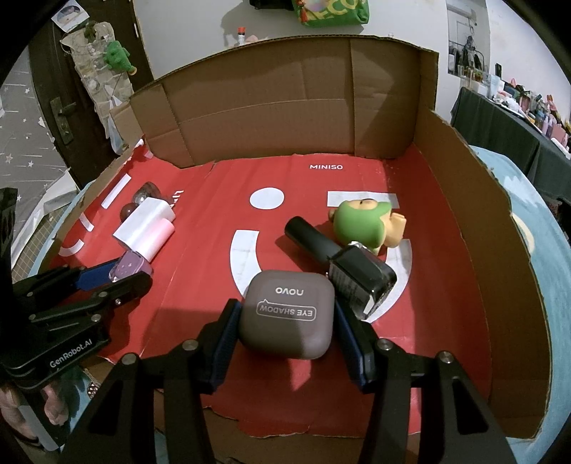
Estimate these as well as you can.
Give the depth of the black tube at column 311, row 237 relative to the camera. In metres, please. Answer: 0.13 metres.
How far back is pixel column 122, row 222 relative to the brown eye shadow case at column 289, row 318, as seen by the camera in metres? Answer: 0.09 metres.
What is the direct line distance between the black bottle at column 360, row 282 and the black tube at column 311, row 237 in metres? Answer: 0.04 metres.
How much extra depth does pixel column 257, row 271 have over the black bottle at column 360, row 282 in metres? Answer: 0.05 metres.
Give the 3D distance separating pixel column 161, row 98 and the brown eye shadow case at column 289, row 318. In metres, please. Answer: 0.28 metres.
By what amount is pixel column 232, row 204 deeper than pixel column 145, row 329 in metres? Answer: 0.07 metres.
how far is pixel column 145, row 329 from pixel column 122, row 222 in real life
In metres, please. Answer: 0.13 metres.
